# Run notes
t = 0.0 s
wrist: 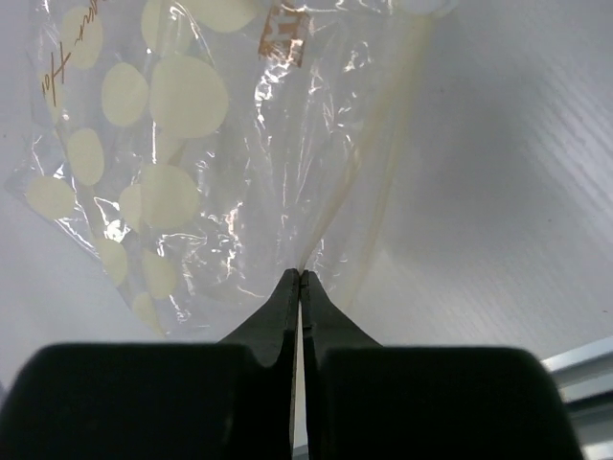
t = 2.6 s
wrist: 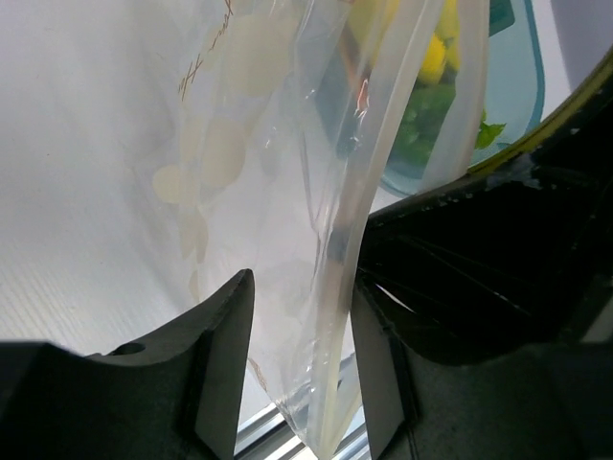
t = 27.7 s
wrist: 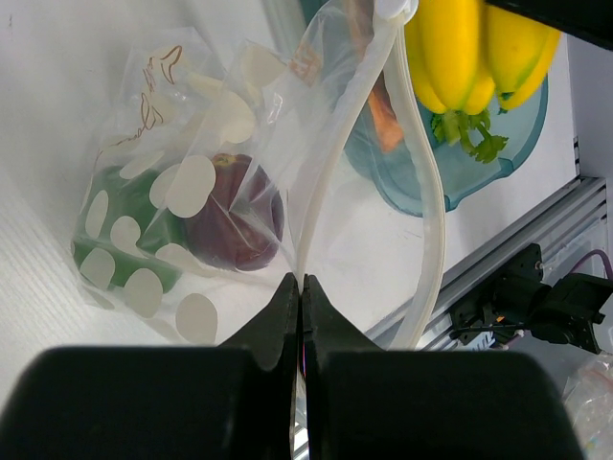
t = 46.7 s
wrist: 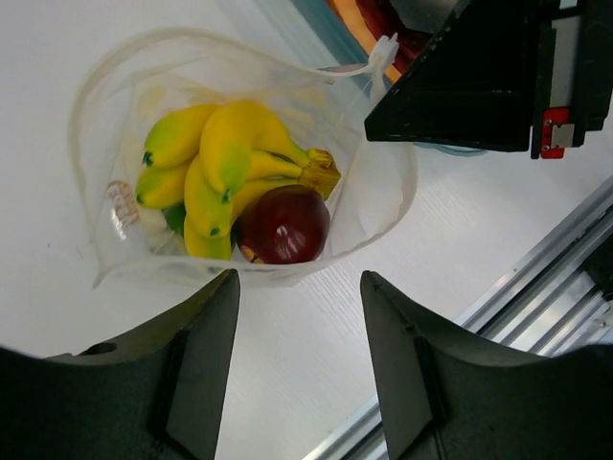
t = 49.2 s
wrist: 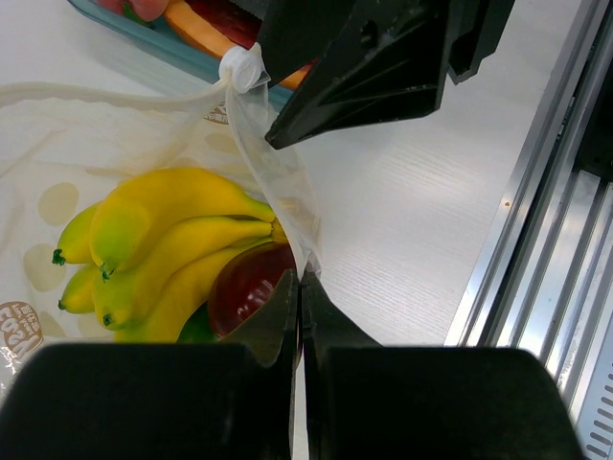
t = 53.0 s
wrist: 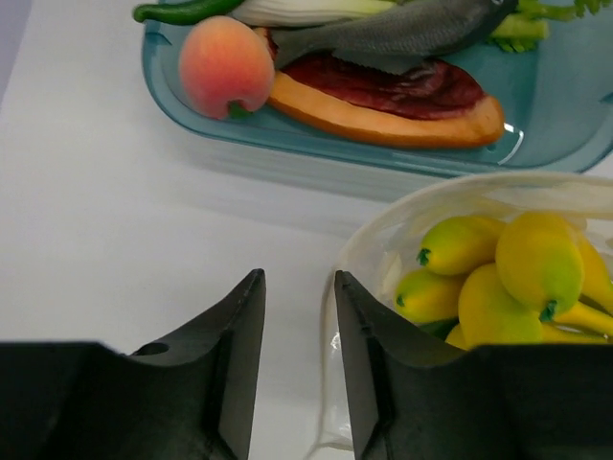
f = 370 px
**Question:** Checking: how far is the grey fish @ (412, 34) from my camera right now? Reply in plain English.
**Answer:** About 30.6 cm from the camera.

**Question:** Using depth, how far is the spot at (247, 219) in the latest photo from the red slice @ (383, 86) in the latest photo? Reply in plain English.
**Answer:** That's roughly 17.1 cm.

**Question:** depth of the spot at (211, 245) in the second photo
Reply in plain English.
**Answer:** The depth is 31.8 cm.

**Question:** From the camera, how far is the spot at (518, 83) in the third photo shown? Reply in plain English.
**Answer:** Close to 25.0 cm.

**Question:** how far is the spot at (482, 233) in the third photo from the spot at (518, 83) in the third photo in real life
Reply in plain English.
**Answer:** Close to 31.1 cm.

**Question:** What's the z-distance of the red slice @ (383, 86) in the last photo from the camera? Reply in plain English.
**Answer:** 32.7 cm, roughly.

